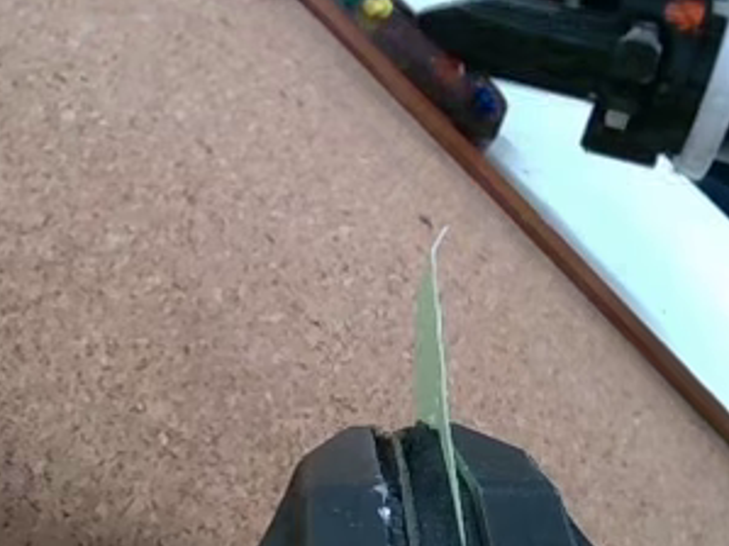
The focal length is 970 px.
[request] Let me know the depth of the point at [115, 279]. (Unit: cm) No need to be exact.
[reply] It's roughly 17cm from the lens.
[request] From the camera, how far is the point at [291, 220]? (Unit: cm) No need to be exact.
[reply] Its depth is about 22cm.
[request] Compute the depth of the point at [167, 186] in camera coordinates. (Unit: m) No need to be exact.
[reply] Its depth is about 0.20m.
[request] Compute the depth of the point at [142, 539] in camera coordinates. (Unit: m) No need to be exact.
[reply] Looks like 0.13m.
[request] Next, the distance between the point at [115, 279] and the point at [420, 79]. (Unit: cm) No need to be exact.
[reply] That's roughly 20cm.
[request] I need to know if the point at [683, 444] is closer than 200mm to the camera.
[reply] no
